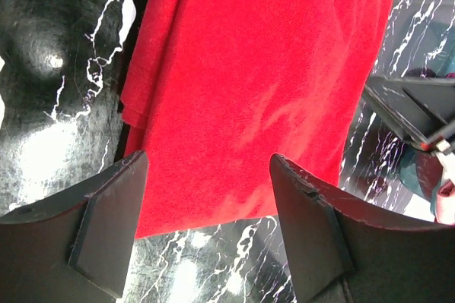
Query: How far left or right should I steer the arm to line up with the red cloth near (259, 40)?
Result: 0.032 m to the right
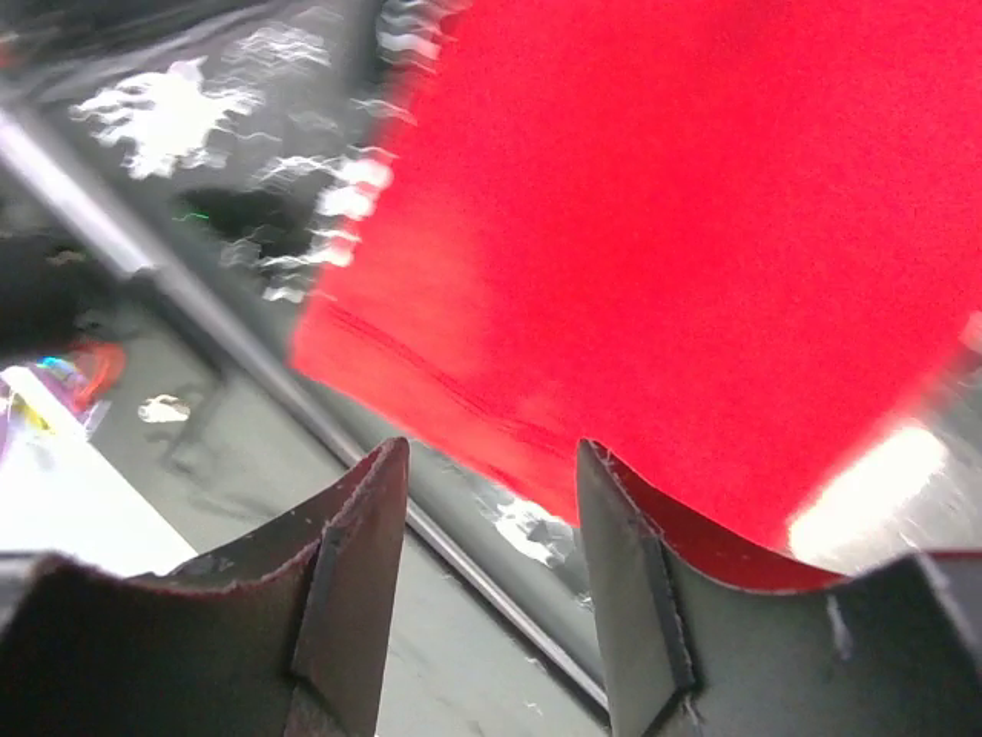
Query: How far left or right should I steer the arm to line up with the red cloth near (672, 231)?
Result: 0.069 m to the right
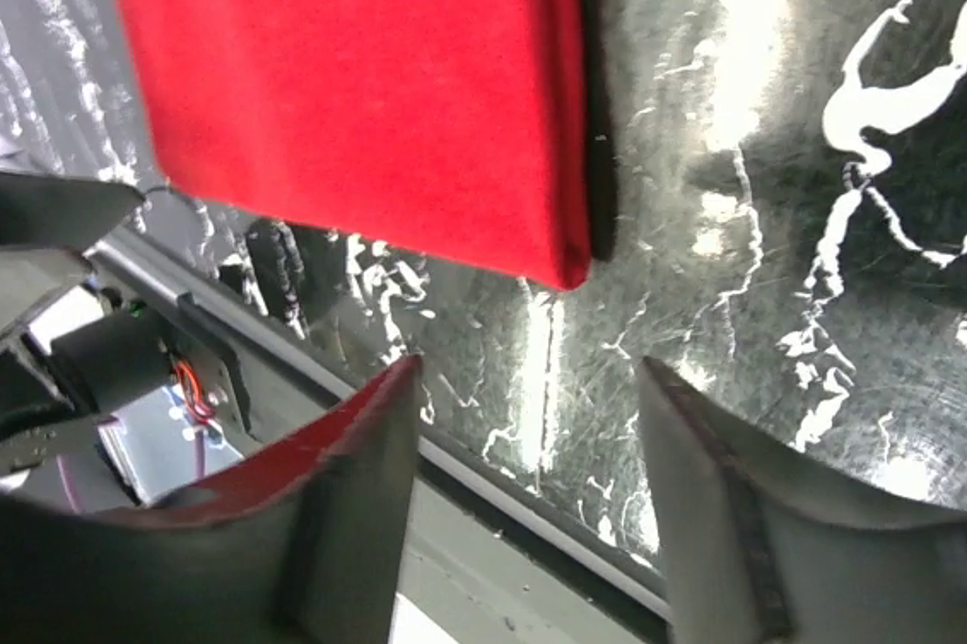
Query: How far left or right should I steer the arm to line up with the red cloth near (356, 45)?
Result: 0.052 m to the left
